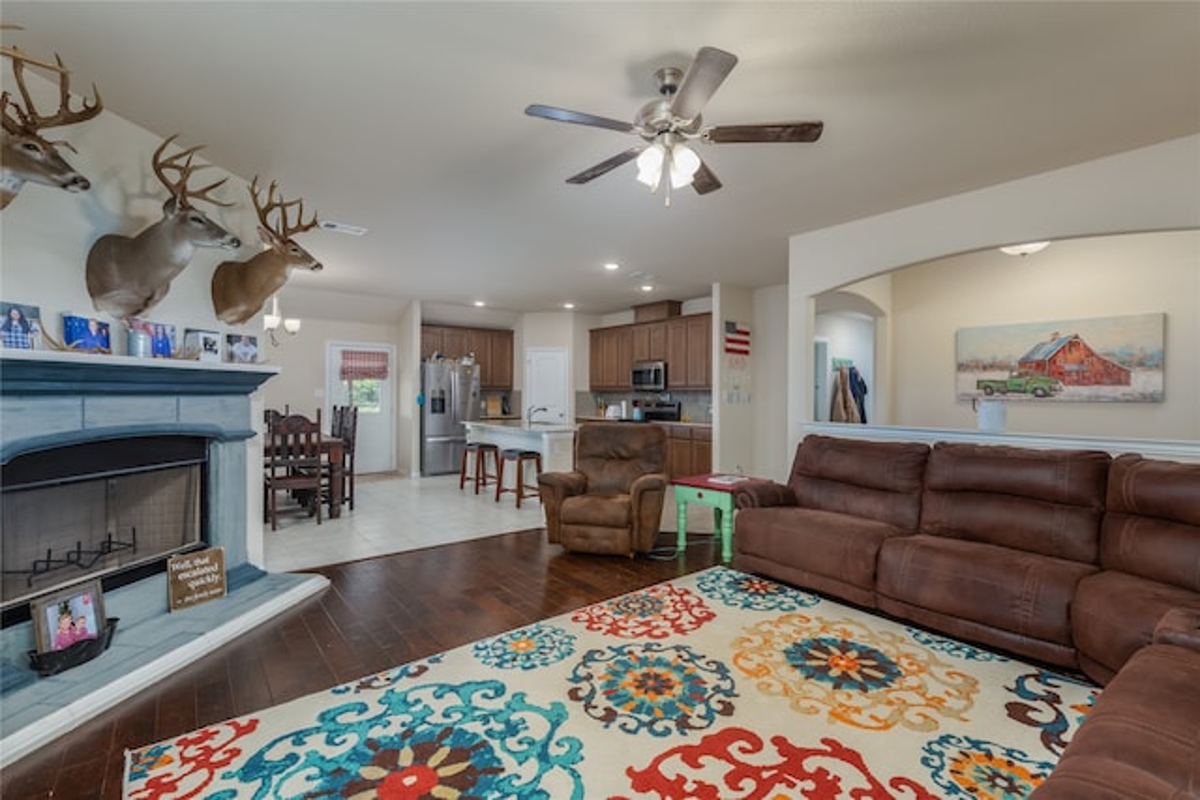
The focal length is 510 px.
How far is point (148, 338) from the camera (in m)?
2.672
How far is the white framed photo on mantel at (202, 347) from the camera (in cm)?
296.9
